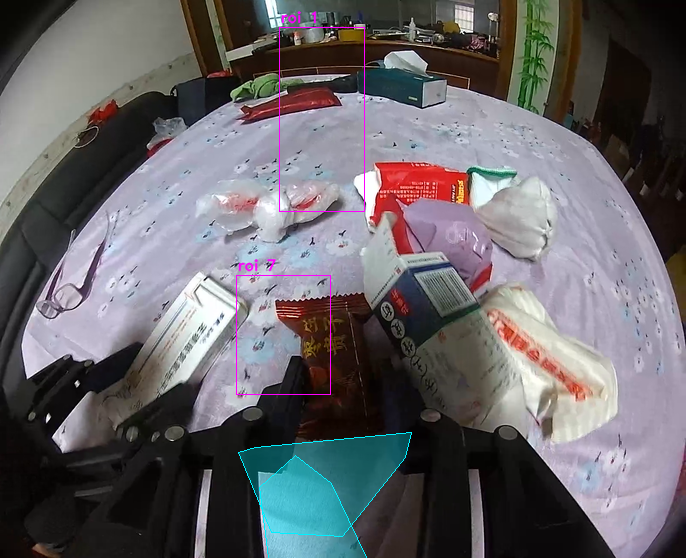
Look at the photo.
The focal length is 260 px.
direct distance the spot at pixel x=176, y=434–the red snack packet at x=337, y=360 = 7.1 cm
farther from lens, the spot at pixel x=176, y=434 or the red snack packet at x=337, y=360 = The red snack packet at x=337, y=360
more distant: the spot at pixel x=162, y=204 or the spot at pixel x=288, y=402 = The spot at pixel x=162, y=204
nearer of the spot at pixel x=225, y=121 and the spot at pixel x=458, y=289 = The spot at pixel x=458, y=289
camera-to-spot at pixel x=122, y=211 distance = 27.4 cm
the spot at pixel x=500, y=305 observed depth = 12.1 cm
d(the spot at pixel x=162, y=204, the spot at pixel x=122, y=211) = 10.5 cm
